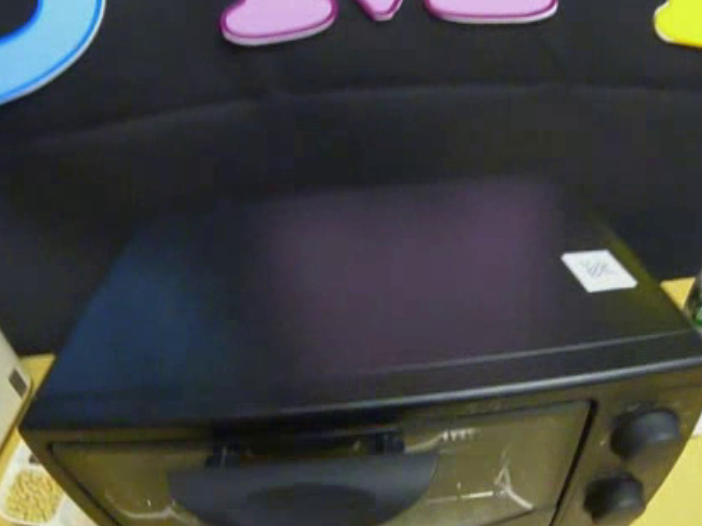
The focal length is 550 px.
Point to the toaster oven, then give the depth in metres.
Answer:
(366,374), 0.210 metres

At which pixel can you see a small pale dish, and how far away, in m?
[36, 493], 0.367 m

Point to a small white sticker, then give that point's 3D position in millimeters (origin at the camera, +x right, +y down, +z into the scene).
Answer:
(601, 271), at (123, 2, 254)

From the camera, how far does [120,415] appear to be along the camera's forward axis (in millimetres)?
203

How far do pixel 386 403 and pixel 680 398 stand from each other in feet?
0.41

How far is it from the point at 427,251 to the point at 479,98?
454 millimetres

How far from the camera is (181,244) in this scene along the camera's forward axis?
13.24 inches

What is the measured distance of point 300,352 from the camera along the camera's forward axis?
0.23 m

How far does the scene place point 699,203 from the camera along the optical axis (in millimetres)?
780

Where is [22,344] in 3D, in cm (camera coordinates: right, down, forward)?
(-50.8, 12.8, 74.3)

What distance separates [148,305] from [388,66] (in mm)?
483

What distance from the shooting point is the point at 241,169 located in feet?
2.20

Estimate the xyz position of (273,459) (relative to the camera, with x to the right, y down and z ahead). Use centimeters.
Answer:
(-3.1, 8.7, 20.2)

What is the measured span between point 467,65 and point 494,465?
1.880ft

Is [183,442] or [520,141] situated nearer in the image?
[183,442]

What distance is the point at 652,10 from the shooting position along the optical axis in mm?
609

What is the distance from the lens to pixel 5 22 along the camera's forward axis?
518 mm

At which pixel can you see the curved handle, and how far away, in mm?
[300, 493], 195 mm

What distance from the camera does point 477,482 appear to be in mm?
225
